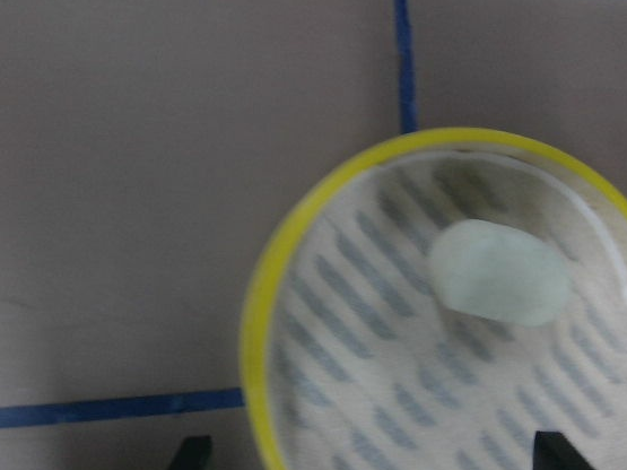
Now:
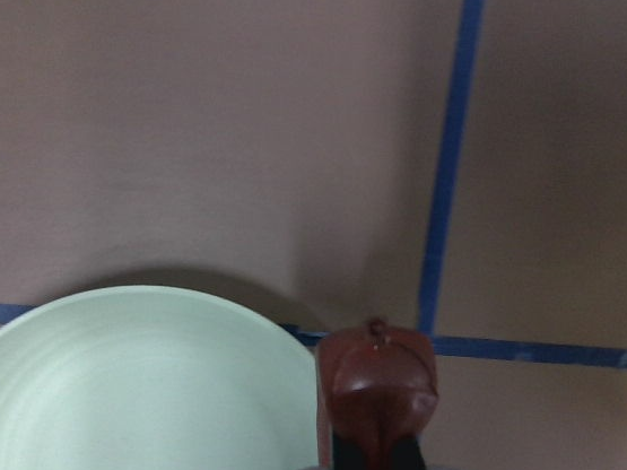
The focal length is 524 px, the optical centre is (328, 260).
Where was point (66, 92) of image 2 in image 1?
out of view
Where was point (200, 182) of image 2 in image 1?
out of view
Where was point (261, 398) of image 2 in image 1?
out of view
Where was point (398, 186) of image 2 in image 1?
out of view
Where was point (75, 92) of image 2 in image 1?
out of view
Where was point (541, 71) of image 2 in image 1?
out of view
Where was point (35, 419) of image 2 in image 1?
out of view
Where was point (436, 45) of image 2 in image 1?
out of view
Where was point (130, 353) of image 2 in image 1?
out of view
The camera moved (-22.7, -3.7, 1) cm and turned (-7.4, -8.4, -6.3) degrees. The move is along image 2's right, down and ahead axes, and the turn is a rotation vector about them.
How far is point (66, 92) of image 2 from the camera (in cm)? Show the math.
In image 1: out of view, so can't triangulate
Estimated depth ≈ 23.2 cm
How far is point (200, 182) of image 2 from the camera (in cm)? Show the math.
In image 1: out of view, so can't triangulate
Estimated depth ≈ 24.1 cm
